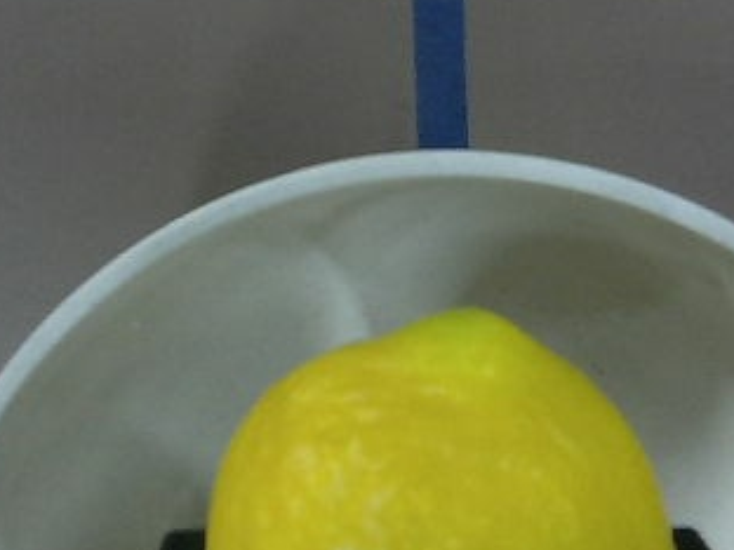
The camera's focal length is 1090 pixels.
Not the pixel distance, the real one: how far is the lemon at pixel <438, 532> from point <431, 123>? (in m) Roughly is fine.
0.10 metres
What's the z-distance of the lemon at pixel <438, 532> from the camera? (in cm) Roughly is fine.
13 centimetres
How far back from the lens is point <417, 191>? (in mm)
171 millimetres
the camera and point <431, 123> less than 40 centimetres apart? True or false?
True
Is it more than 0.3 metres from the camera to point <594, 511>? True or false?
False
